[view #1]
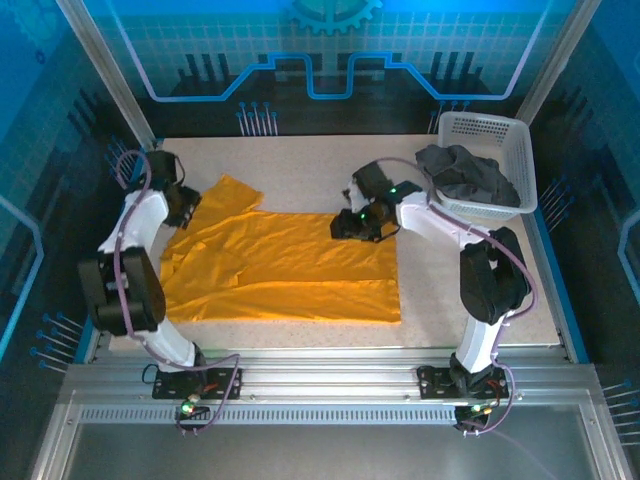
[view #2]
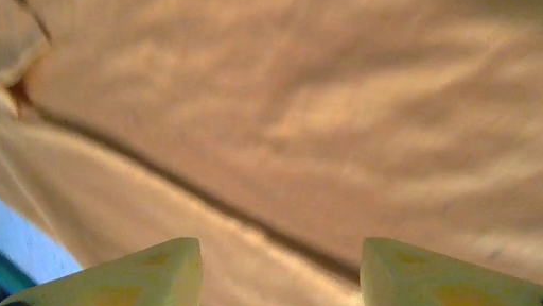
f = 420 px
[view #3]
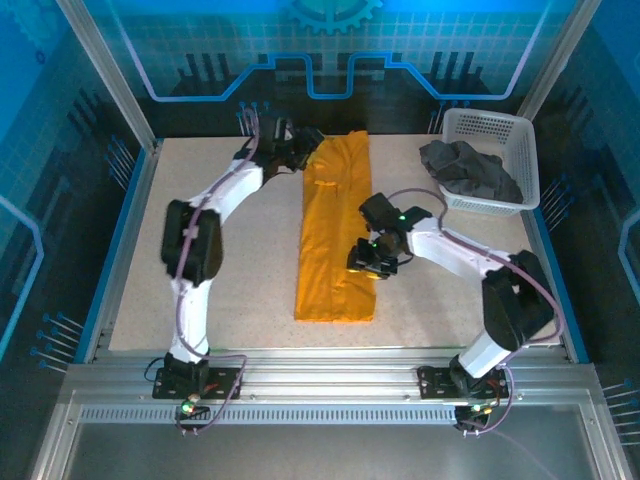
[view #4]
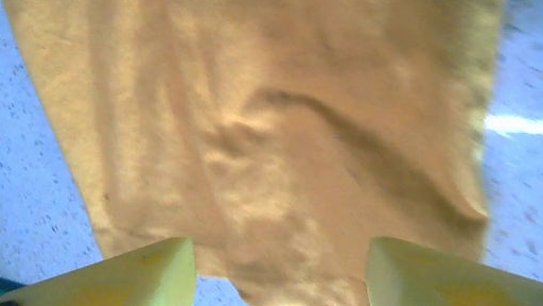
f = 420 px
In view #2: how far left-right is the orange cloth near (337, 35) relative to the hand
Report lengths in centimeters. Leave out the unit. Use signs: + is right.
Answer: +2.6
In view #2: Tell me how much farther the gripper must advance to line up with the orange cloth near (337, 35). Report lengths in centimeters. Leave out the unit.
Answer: 10.8
